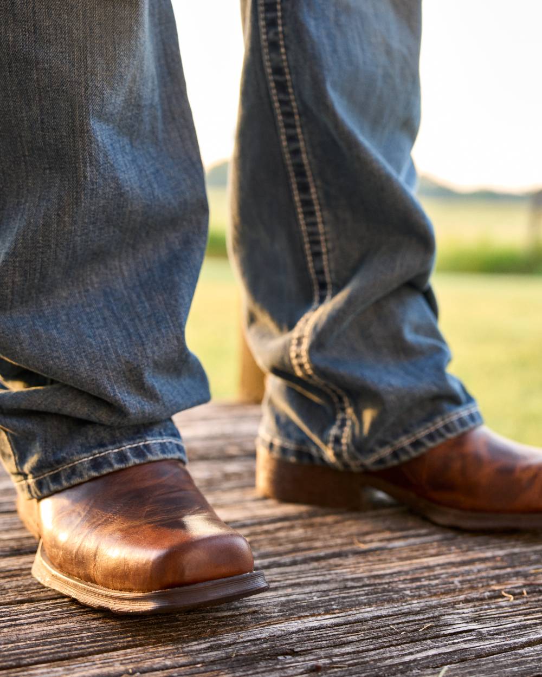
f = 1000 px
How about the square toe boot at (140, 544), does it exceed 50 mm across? Yes.
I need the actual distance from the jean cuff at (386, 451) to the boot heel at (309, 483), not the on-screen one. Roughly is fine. 75 mm.
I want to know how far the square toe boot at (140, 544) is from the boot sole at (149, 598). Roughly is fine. 34 mm.
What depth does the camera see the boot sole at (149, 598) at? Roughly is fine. 597 mm.
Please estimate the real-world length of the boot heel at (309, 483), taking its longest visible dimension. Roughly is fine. 96 mm.
